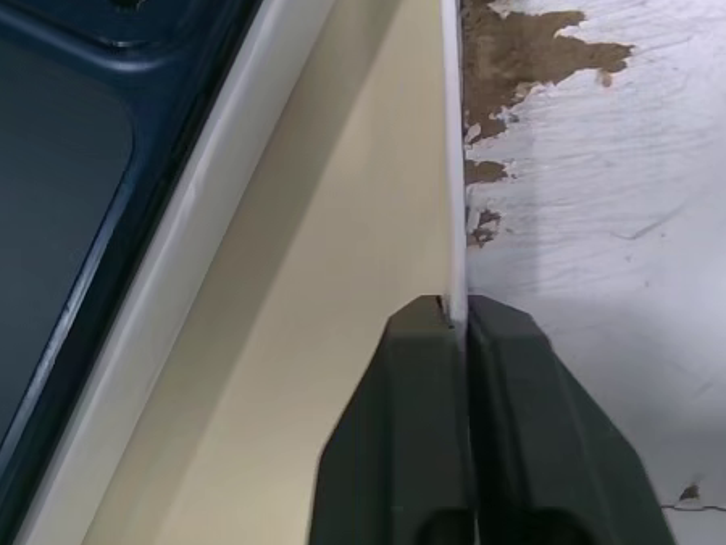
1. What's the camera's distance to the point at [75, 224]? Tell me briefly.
9.2 cm, roughly.
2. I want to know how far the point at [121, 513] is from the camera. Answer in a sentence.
It's 12.1 cm away.
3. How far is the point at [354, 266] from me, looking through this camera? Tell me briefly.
Somewhere near 11.6 cm.
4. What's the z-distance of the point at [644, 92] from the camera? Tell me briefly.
Estimated at 10.2 cm.
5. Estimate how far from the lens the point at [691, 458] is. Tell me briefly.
About 10.4 cm.
